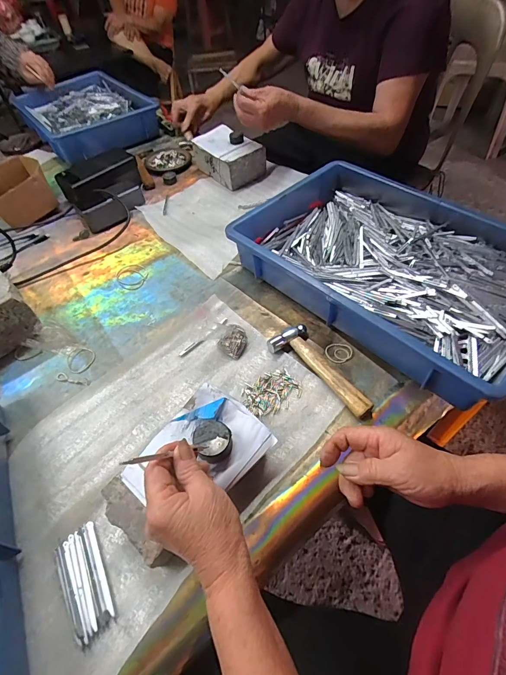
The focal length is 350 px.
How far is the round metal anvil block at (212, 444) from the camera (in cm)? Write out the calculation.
Edge pixels: (212, 419), (212, 464)
Physical span across the line of sight: about 4.7 cm
Span in the image = 464 - 419 = 45 px
Distance from the camera = focal length * physical span / span in the image = 350 * 4.7 / 45 = 36.6 cm
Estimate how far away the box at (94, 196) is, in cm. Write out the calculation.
Edge pixels: (67, 200), (138, 164)
Physical span across the line of sight: about 16.6 cm
Span in the image = sqrt((138 - 67)^2 + (200 - 164)^2) = 80 px
Distance from the camera = focal length * physical span / span in the image = 350 * 16.6 / 80 = 72.6 cm
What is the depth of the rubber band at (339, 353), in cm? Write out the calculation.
Edge pixels: (324, 353), (353, 353)
Physical span across the line of sight: about 4.1 cm
Span in the image = 353 - 324 = 29 px
Distance from the camera = focal length * physical span / span in the image = 350 * 4.1 / 29 = 49.5 cm
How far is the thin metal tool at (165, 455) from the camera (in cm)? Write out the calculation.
Edge pixels: (120, 464), (208, 446)
Physical span across the line of sight: about 7.9 cm
Span in the image = sqrt((208 - 120)^2 + (464 - 446)^2) = 90 px
Distance from the camera = focal length * physical span / span in the image = 350 * 7.9 / 90 = 30.7 cm
